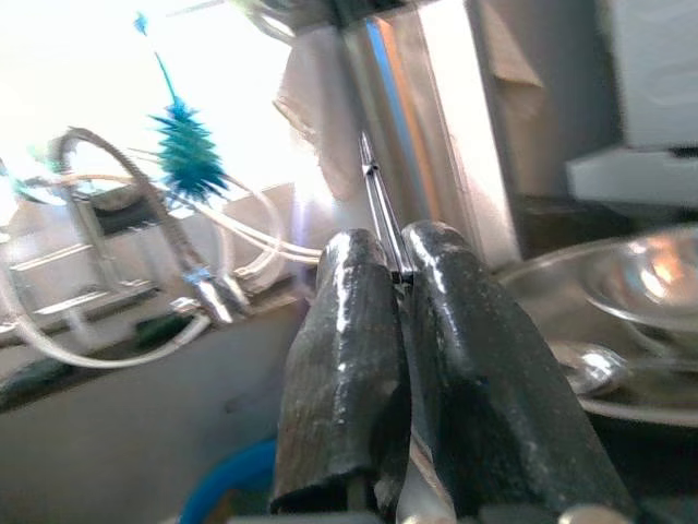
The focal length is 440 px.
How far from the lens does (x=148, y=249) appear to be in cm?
51.2

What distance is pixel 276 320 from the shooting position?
1.711ft

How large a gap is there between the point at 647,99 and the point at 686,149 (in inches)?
2.67

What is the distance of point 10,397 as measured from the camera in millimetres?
470

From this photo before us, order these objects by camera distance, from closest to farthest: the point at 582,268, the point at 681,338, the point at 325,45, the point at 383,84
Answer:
the point at 681,338 < the point at 582,268 < the point at 383,84 < the point at 325,45

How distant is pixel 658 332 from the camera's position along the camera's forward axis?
0.219 m

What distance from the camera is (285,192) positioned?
0.550 m

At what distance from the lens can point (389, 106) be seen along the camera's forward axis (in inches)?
13.60

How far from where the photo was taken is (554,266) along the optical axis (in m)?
0.286

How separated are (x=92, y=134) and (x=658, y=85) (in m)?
0.591

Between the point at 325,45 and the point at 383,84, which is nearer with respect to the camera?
the point at 383,84

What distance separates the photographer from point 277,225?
54.3 centimetres

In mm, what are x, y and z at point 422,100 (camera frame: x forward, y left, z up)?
(334, -56, 117)

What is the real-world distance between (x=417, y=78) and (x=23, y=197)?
427 millimetres

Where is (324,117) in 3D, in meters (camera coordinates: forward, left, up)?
(0.434, 0.025, 0.136)

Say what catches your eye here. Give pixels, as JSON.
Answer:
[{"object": "thin utensil", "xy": [380, 212]}]

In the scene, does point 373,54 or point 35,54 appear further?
point 35,54

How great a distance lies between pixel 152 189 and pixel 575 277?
0.327m
